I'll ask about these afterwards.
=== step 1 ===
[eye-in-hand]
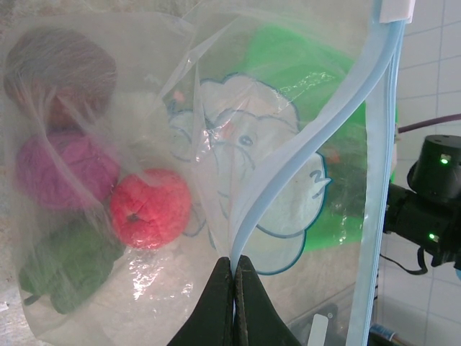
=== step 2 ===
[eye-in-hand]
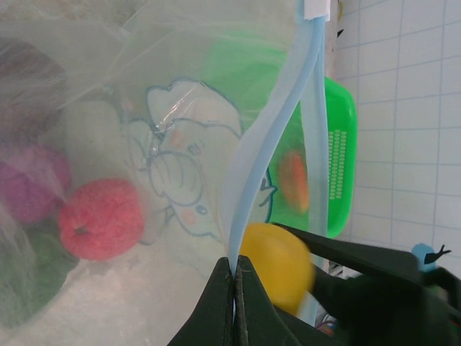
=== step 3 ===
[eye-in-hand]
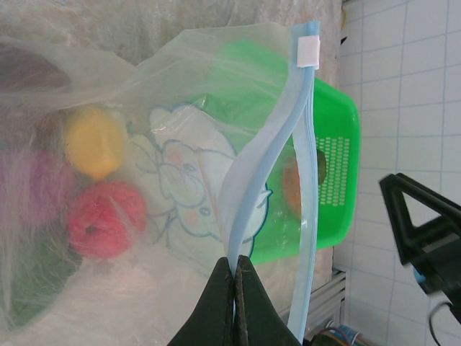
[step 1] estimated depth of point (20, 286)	24.9 cm
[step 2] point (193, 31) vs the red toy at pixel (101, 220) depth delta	8.0 cm
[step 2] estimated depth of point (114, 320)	31.8 cm
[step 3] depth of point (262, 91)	39.4 cm
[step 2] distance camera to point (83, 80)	29.3 cm
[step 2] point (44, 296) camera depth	27.1 cm
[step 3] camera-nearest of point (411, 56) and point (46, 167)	point (46, 167)
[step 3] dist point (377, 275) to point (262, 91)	58.6 cm
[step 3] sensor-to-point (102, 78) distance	31.2 cm
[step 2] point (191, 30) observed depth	36.4 cm
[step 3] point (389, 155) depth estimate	67.8 cm
